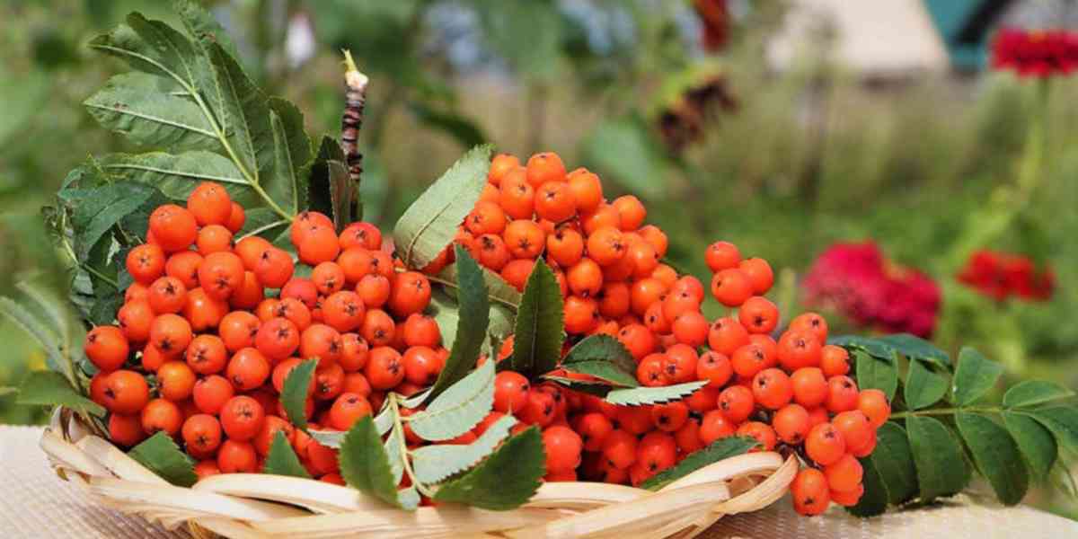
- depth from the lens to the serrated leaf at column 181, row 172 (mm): 388
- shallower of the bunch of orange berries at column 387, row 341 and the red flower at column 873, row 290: bunch of orange berries
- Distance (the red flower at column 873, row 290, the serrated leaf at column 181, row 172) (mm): 458
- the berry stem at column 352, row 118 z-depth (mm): 395
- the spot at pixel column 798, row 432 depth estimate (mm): 364
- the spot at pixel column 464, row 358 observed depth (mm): 357
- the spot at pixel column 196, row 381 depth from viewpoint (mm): 353
